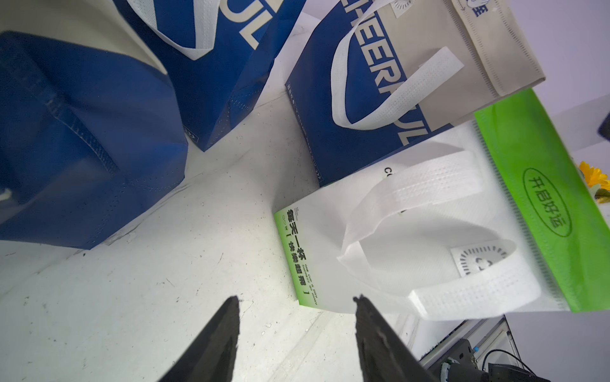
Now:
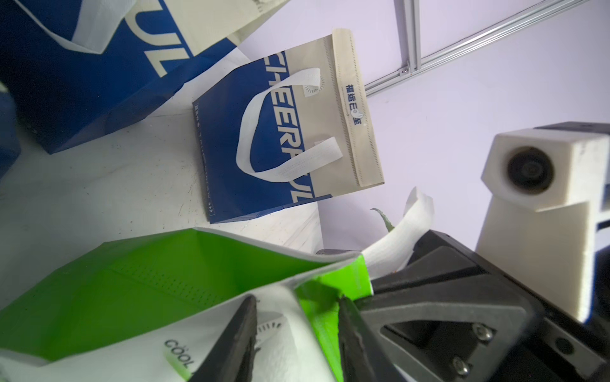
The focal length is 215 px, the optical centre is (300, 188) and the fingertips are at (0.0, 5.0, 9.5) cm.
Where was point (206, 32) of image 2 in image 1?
out of view
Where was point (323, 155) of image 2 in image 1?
[434, 75]
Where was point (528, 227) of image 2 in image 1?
out of view
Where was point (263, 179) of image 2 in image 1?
[363, 128]
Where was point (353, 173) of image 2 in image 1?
[486, 83]
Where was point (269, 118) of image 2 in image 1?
[359, 62]
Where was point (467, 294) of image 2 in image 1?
out of view
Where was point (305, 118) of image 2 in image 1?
[402, 42]
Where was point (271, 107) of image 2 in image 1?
[359, 49]
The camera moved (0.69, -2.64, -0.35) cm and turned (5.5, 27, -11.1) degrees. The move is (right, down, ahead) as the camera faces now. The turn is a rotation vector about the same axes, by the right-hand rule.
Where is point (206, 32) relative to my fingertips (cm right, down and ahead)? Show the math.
In image 1: out of view, so can't triangulate
Estimated depth ≈ 14.5 cm
Right of the camera ≈ -6.4 cm
Down from the camera ≈ -9.8 cm
From the fingertips = (right, down, depth) − fingertips = (-6.4, -9.8, 14.5) − (0.0, 5.0, 9.5) = (-6.4, -14.8, 5.0) cm
Is that point where the fingertips would close? no
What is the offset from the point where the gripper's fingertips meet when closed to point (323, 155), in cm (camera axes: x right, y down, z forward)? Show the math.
In image 1: (434, 75)
Lens distortion: small, but non-square pixels can throw off triangulation
Estimated depth ≈ 25.7 cm
Right of the camera ≈ 2.8 cm
Down from the camera ≈ -3.7 cm
From the fingertips = (right, down, depth) − fingertips = (2.8, -3.7, 25.7) − (0.0, 5.0, 9.5) = (2.8, -8.7, 16.2) cm
Is that point where the fingertips would close? no
